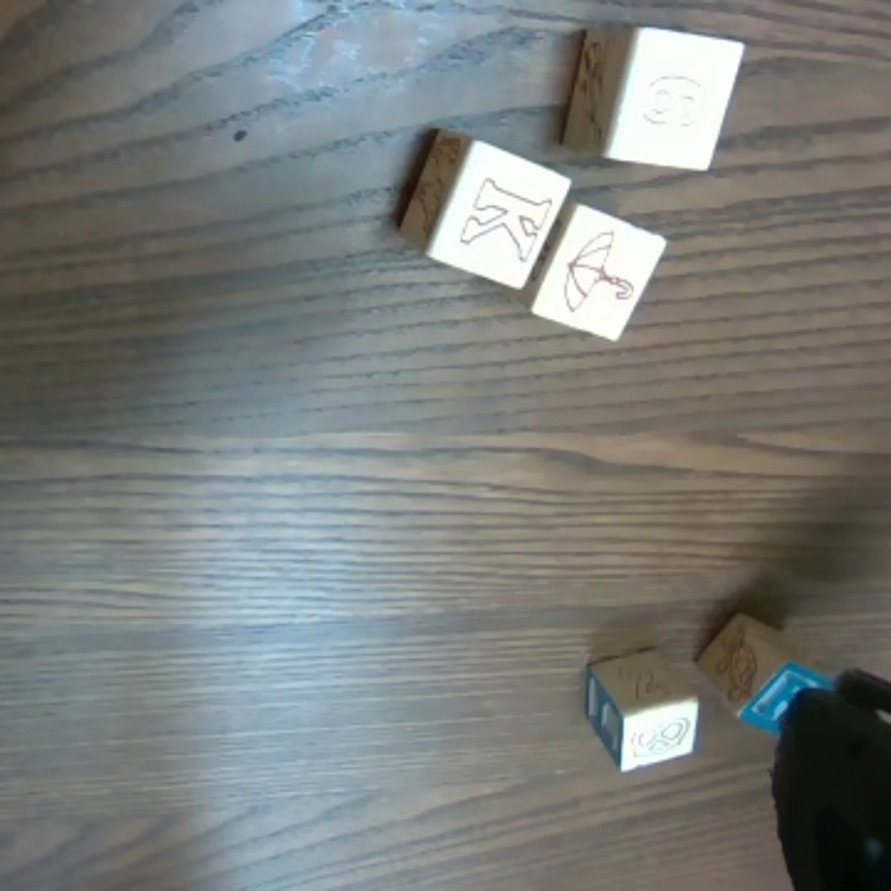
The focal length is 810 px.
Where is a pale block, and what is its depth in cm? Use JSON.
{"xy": [481, 214], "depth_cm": 20.0}
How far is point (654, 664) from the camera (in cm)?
31.7
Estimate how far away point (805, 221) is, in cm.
25.3
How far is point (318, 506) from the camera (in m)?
0.263
